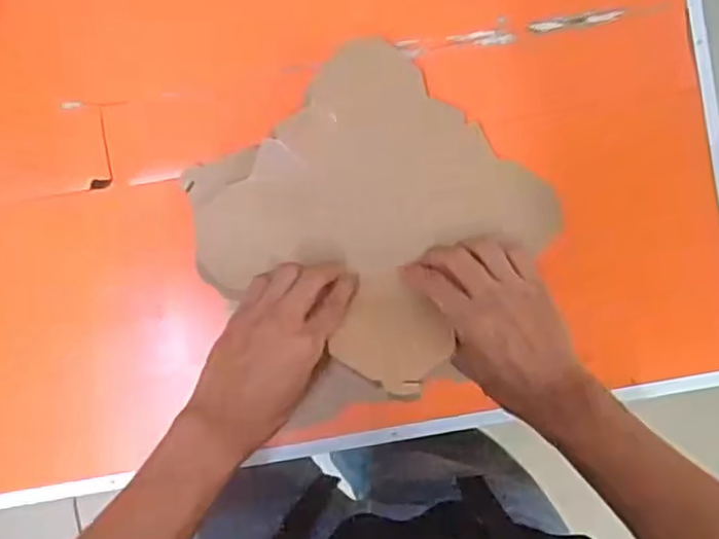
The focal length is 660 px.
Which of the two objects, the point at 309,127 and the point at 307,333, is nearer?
the point at 307,333

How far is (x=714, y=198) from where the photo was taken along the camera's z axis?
597 mm

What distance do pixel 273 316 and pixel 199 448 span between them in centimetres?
10.7

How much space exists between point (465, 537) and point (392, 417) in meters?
0.218

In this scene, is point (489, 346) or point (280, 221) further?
point (280, 221)

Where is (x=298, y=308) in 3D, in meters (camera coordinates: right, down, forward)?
(-0.046, 0.029, 0.496)

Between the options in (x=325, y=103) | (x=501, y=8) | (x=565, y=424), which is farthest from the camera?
(x=501, y=8)

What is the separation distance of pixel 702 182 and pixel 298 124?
0.367 metres

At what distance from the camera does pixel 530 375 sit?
0.480 metres

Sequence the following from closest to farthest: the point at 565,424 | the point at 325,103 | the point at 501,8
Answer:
1. the point at 565,424
2. the point at 325,103
3. the point at 501,8

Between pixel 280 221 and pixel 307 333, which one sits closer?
pixel 307 333

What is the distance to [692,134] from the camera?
0.600m

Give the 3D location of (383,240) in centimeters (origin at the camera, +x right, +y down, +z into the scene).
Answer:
(2.0, -2.5, 56.9)

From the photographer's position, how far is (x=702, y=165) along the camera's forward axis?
0.598 m

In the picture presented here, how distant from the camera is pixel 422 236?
0.569m

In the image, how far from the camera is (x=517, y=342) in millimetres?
483

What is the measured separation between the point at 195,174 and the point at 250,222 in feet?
0.204

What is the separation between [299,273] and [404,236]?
4.30 inches

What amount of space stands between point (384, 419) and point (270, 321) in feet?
0.775

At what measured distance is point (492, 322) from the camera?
489 mm

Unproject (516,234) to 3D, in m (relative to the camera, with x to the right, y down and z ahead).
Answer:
(0.134, -0.030, 0.565)

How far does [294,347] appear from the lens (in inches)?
19.38

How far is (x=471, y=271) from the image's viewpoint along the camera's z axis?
0.501 m
